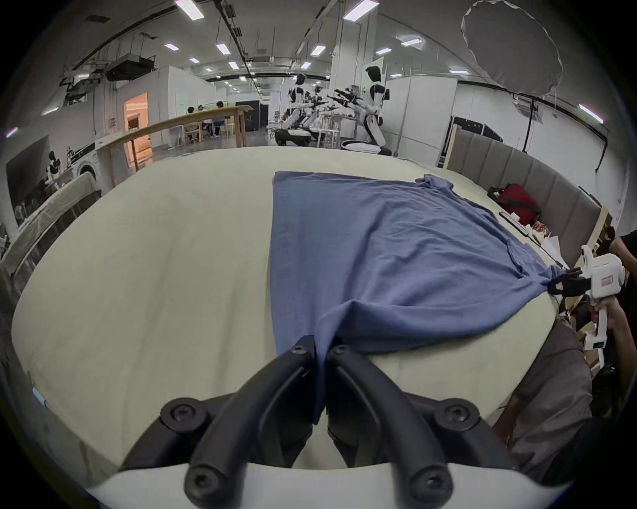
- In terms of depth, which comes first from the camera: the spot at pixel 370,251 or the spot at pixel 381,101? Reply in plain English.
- The spot at pixel 370,251 is closest.
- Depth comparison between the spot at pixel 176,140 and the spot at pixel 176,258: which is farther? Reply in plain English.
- I'd go with the spot at pixel 176,140.
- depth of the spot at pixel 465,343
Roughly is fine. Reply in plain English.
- The spot at pixel 465,343 sits about 138 millimeters away.
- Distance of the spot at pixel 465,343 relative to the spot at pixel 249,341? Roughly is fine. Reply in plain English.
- Approximately 205 millimeters.
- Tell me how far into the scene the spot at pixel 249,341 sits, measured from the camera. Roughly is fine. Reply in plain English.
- It's about 134 millimeters away.
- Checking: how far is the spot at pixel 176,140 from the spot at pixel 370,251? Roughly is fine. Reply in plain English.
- Close to 7287 millimeters.
